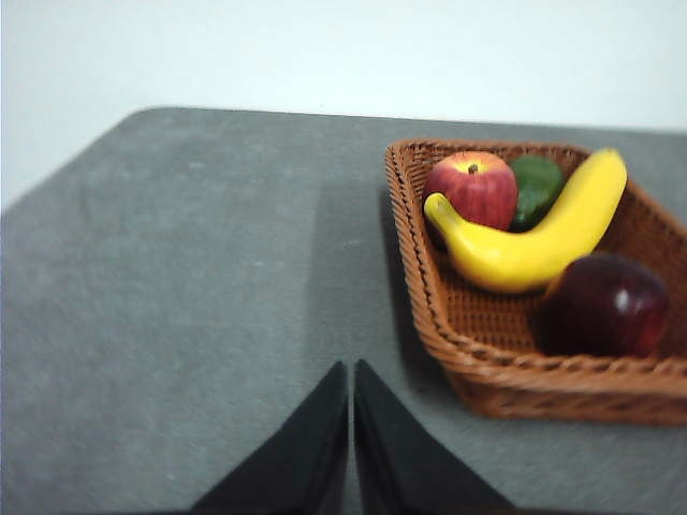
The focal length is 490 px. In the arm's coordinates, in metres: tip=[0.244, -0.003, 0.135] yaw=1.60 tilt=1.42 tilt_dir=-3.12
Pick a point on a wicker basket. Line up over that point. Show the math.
Wicker basket: at (515, 374)
Where the gripper would land: below the image
Error right in the image ≈ 0.072 m
Error up in the image ≈ 0.063 m
Image right, in the arm's axes = (cos(yaw), sin(yaw)) = (cos(1.60), sin(1.60)) = (-0.029, 1.000)
Image up, in the arm's axes = (-sin(yaw), cos(yaw)) = (-1.000, -0.029)
Move = error right × image right + error up × image up = 0.072 × (-0.029, 1.000) + 0.063 × (-1.000, -0.029) = (-0.065, 0.070) m
New position = tip + move = (0.244, -0.003) + (-0.065, 0.070) = (0.179, 0.067) m
Distance to move = √((-0.065)² + 0.070²) = 0.096 m
Lined up before moving (within 0.02 m)? 0.096 ≥ 0.02, so no
